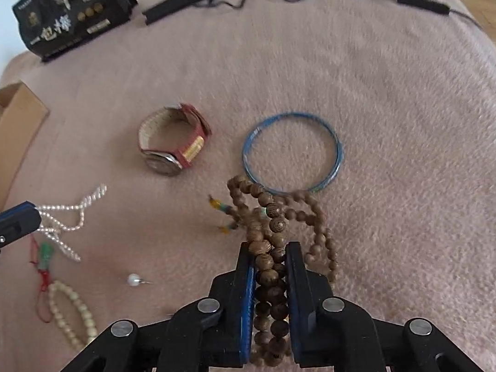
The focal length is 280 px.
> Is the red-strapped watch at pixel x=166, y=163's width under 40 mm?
no
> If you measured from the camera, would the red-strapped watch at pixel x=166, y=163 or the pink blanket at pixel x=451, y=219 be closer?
pink blanket
